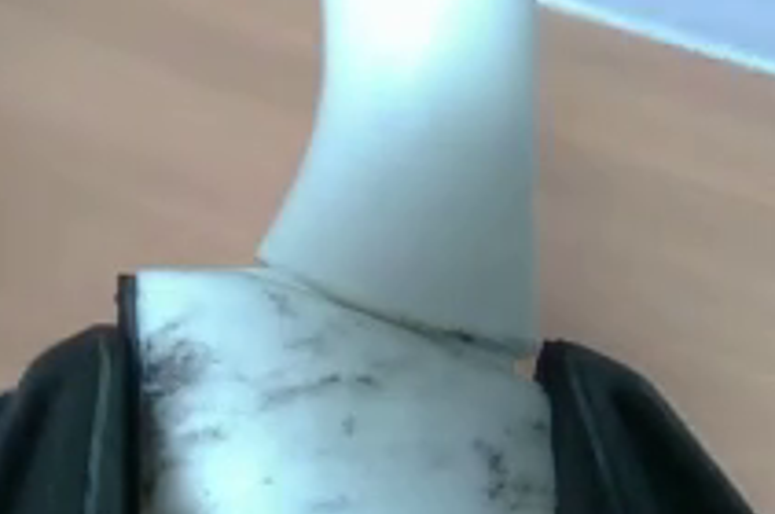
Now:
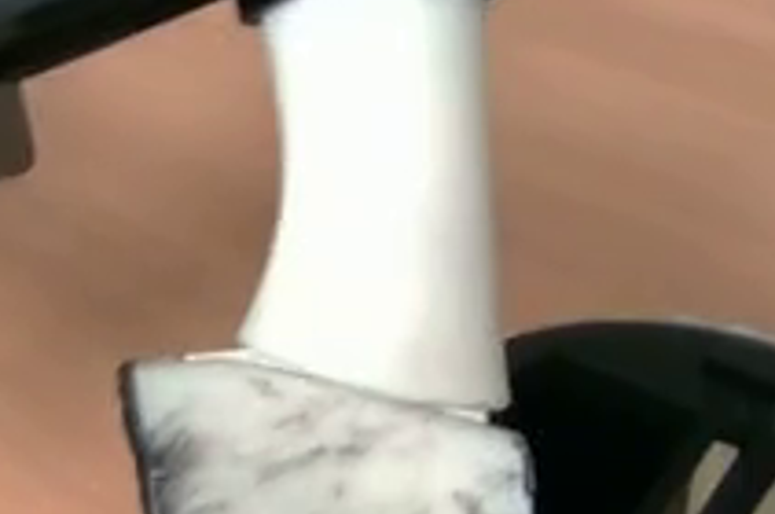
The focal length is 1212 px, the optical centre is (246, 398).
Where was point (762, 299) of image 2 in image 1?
hidden
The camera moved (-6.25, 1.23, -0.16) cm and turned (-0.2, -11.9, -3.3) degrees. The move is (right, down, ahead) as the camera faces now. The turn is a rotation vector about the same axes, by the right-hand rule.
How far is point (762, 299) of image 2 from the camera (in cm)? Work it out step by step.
Same point in image 1: hidden, so can't triangulate
Depth ≈ 52.7 cm
